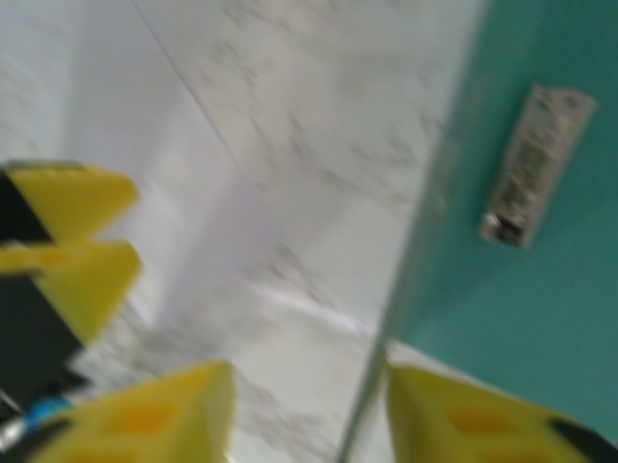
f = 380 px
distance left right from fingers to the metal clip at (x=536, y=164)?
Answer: 14.2 centimetres right or so.
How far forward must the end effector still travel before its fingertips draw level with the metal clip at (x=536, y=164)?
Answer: It's 16.8 centimetres.
